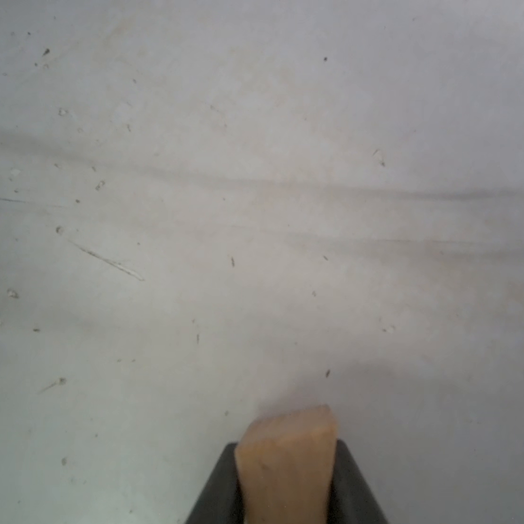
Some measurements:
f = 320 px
### image from the wrist: is it up or down to get on the pale wood block @ (285, 448)
a: up
b: down
a: up

### What's the z-distance of the pale wood block @ (285, 448) from the camera?
a: 5.6in
b: 3.2in
b: 3.2in

